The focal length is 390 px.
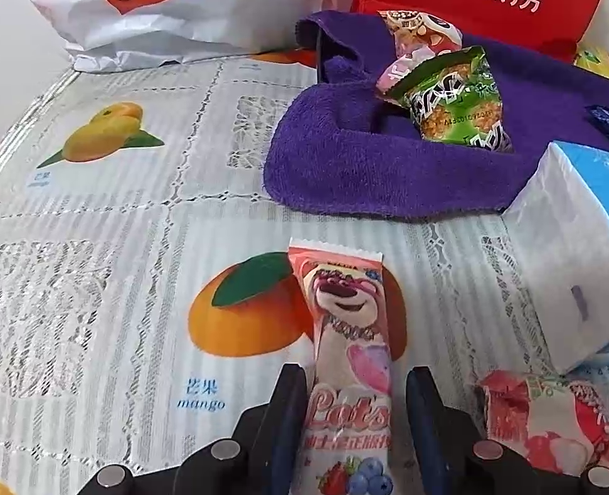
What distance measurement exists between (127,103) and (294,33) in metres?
0.149

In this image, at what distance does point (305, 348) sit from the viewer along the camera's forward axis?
132 millimetres

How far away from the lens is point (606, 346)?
99mm

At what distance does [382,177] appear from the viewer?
0.157m

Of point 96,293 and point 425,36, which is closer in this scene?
point 96,293

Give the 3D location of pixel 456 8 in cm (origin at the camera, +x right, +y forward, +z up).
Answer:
(12.6, 27.5, 21.7)

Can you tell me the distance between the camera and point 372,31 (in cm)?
28.6

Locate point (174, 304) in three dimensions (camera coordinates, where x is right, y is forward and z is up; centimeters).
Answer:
(-5.1, 14.2, -2.1)

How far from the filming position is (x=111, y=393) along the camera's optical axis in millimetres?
118

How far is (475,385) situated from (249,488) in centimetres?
9.2

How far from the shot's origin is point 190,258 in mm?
157

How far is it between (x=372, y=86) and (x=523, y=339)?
0.500ft

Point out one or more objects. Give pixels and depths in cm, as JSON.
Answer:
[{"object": "green packet", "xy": [455, 108], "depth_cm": 17.4}, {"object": "fruit-print tablecloth", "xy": [79, 251], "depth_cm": 15.8}, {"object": "long pink bear-print snack packet", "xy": [343, 295], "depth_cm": 12.3}, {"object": "purple towel", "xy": [393, 158], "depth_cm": 15.2}]

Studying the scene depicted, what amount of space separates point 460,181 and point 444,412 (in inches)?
4.18

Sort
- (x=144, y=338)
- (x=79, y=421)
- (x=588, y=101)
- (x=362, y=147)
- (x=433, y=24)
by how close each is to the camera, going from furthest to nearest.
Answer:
(x=588, y=101)
(x=433, y=24)
(x=362, y=147)
(x=144, y=338)
(x=79, y=421)

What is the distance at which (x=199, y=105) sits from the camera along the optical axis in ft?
0.779

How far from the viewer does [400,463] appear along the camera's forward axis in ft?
0.337

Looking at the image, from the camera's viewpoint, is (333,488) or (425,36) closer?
(333,488)
